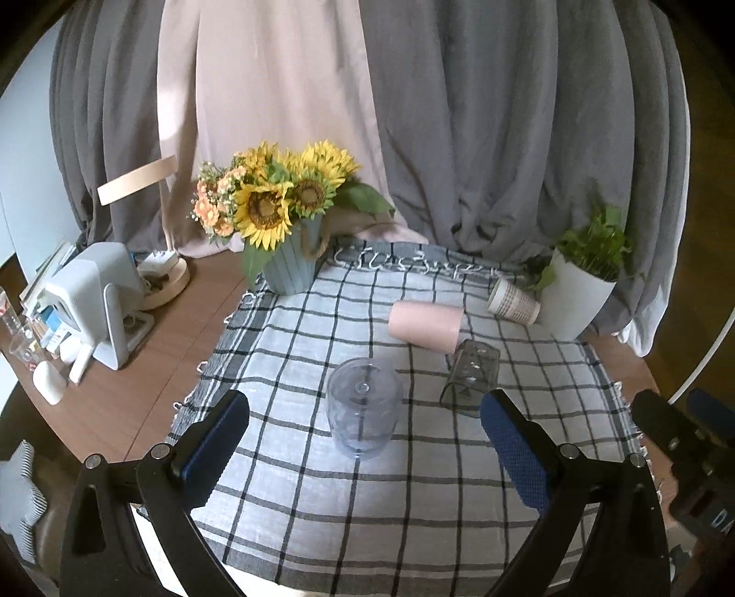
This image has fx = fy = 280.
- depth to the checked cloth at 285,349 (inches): 16.2
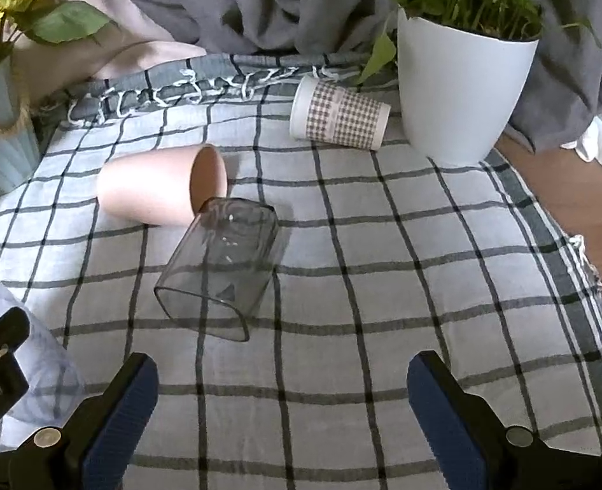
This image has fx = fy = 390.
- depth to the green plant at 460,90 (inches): 12.2
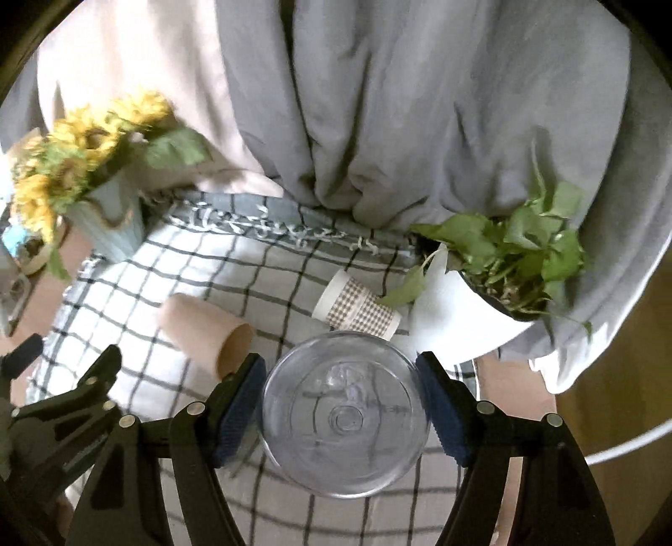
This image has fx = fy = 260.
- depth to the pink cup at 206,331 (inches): 8.6
